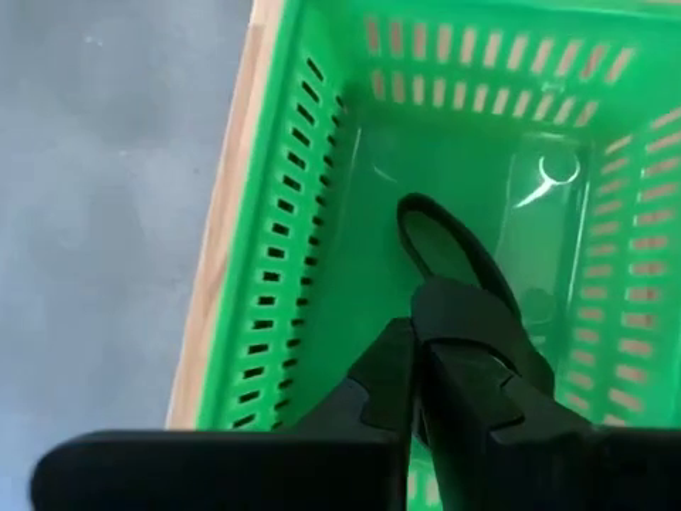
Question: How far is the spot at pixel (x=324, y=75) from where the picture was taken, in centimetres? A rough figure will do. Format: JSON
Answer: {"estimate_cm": 14}

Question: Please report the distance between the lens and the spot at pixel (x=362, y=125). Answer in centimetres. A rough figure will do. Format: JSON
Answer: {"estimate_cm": 17}

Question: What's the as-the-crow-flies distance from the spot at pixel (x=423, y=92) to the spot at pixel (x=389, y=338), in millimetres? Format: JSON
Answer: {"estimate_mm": 98}

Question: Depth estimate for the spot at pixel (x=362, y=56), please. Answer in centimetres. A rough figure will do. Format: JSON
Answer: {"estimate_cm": 15}

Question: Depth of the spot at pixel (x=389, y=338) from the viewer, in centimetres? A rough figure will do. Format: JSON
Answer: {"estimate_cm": 9}

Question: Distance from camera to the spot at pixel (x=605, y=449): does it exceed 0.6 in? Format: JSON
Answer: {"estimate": true}

